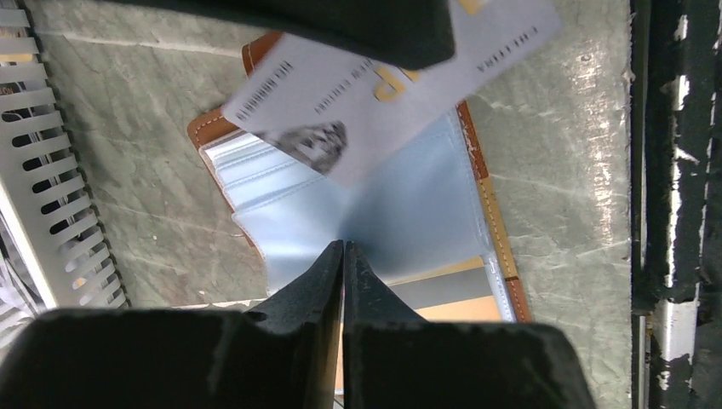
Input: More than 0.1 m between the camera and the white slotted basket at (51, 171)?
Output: Yes
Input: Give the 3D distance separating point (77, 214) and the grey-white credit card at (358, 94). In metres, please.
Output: 0.151 m
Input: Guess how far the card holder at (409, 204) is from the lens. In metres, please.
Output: 0.136 m
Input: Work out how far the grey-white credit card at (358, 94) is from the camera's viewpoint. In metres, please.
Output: 0.111 m
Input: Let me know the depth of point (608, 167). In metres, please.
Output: 0.124 m
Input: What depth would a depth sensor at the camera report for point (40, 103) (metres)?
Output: 0.151 m
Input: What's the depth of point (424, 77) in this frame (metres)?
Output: 0.108 m
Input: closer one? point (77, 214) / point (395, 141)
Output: Point (395, 141)
